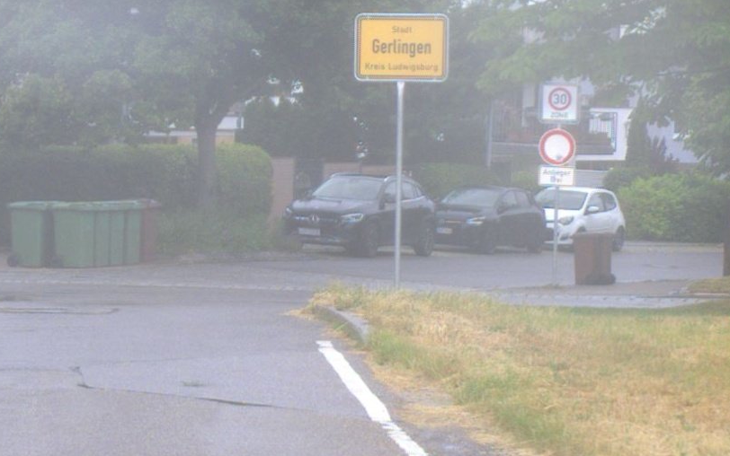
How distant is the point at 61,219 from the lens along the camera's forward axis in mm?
50193

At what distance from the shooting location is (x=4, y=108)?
203 ft

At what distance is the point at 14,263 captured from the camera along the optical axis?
164 feet

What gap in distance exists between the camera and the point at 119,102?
171 ft

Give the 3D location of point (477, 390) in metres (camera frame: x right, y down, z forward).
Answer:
(0.65, 0.93, 17.80)

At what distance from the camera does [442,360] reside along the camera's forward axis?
19520 mm

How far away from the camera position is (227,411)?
1652 centimetres

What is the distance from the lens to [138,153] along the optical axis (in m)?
58.4

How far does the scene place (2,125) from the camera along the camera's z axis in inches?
2441

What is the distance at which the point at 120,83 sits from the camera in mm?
51783

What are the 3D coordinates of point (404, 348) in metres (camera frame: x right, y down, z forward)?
(0.26, 0.80, 20.55)
